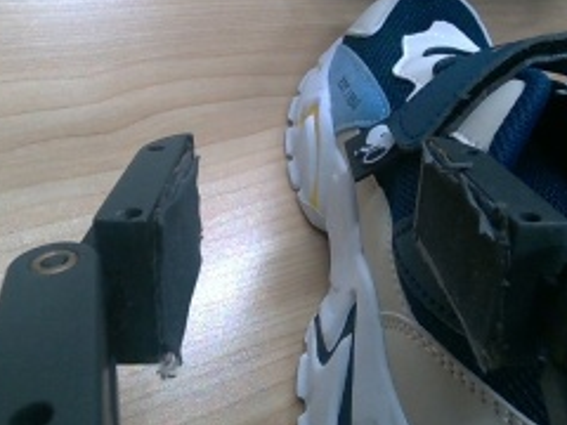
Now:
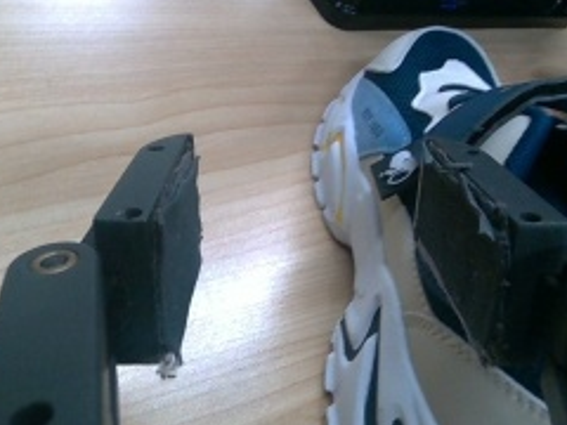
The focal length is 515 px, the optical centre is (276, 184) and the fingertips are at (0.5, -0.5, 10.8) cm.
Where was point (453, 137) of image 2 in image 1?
[437, 109]
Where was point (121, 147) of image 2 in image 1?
[68, 128]
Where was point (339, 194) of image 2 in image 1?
[313, 174]
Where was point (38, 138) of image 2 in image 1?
out of view
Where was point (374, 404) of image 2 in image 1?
[348, 416]
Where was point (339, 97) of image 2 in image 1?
[315, 67]
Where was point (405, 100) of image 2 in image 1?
[385, 66]
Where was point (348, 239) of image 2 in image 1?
[324, 224]
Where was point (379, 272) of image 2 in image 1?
[355, 263]
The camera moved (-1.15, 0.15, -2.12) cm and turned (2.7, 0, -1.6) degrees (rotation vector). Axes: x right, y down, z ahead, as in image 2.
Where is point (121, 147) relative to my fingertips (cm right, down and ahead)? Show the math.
Same point in image 1: (68, 128)
Lens distortion: small
Without the rotation = (68, 128) rotated by (-2.7, 0, 1.6) degrees = (70, 147)
Parallax in x = 70 − 121 = -51 px
Pixels from centre = 70 − 276 = -206 px
Depth = (focal length × move right − pixels from centre × move ahead) ÷ parallax = (515 × (-1.15) − (-206) × (-2.12)) ÷ (-51) = (-592.25 − 436.72) ÷ (-51) = -1028.97 ÷ (-51) = 20.2 cm
Right of the camera = (x − centre x) × depth ÷ focal length = (121 − 276) × 20.2 ÷ 515 = -6.1 cm
Down from the camera = (y − centre y) × depth ÷ focal length = (147 − 184) × 20.2 ÷ 515 = -1.5 cm
From the fingertips = (right, down, depth) − fingertips = (-6.1, -1.5, 20.2) − (0.5, -0.5, 10.8) = (-6.6, -1.0, 9.4) cm
Between the fingers? no
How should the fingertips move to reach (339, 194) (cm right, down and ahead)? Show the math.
Same point in image 1: (313, 174)
Lens distortion: small
Without the rotation = (313, 174) rotated by (-2.7, 0, 1.6) degrees = (313, 199)
Parallax in x = 313 − 339 = -26 px
Pixels from centre = 313 − 276 = 37 px
Depth = (focal length × move right − pixels from centre × move ahead) ÷ parallax = (515 × (-1.15) − 37 × (-2.12)) ÷ (-26) = (-592.25 − (-78.44)) ÷ (-26) = -513.81 ÷ (-26) = 19.8 cm
Right of the camera = (x − centre x) × depth ÷ focal length = (339 − 276) × 19.8 ÷ 515 = 2.4 cm
Down from the camera = (y − centre y) × depth ÷ focal length = (194 − 184) × 19.8 ÷ 515 = 0.4 cm
From the fingertips = (right, down, depth) − fingertips = (2.4, 0.4, 19.8) − (0.5, -0.5, 10.8) = (1.9, 0.9, 9.0) cm
Between the fingers? no
